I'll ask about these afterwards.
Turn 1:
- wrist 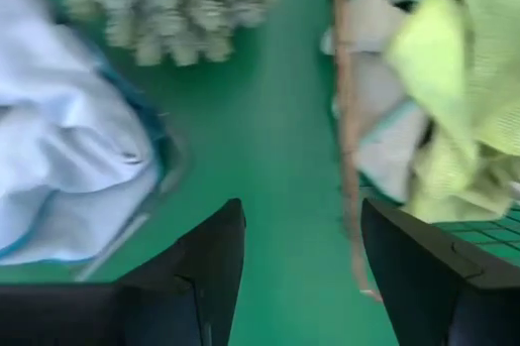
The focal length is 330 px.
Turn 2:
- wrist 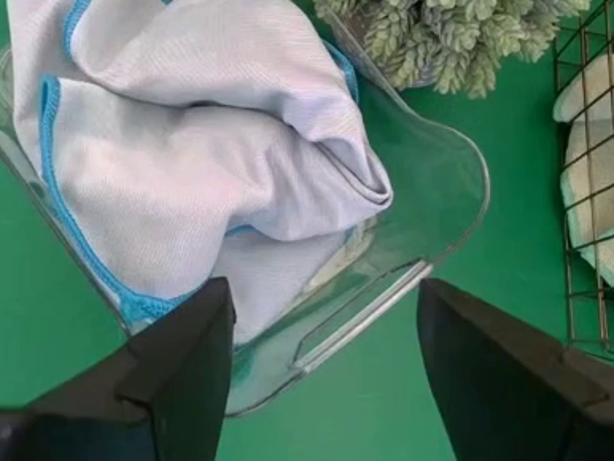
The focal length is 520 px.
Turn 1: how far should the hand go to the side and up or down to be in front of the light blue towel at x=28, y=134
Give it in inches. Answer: left by 6.5 inches and up by 0.1 inches
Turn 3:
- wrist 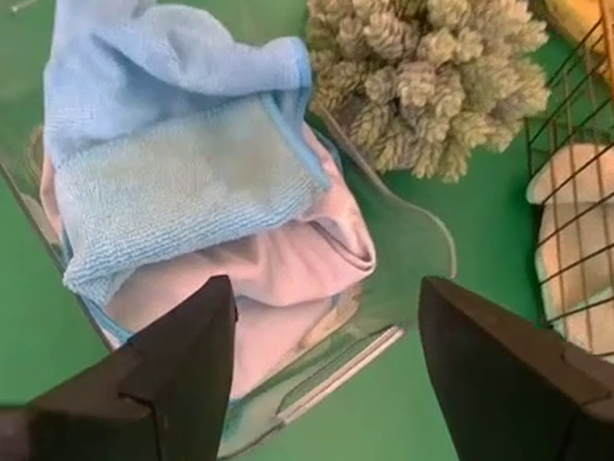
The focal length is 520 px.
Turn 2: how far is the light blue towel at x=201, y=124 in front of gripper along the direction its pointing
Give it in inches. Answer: 6.5 inches
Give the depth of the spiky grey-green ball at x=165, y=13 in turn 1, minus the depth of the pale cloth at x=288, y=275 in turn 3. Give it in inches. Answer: -3.8 inches
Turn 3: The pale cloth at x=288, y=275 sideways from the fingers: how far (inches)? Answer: left by 0.2 inches
